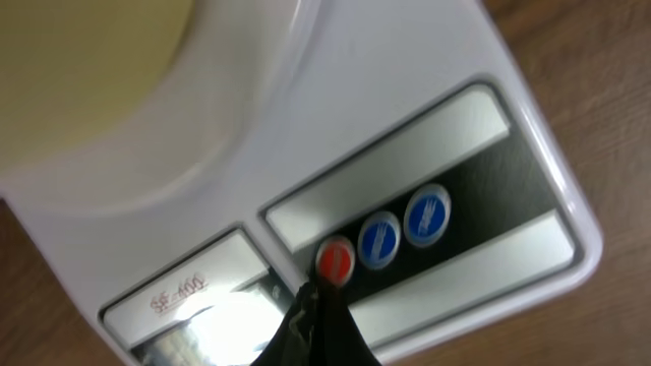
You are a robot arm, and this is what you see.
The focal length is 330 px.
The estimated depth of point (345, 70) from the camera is 3.1 inches.
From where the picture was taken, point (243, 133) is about 3.2 inches away.
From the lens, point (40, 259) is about 5.8 inches away.
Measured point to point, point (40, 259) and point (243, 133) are 5.3 inches apart.
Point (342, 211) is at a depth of 3.5 inches.
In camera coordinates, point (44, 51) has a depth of 3.0 inches.
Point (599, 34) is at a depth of 3.4 inches.
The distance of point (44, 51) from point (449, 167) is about 3.9 inches.
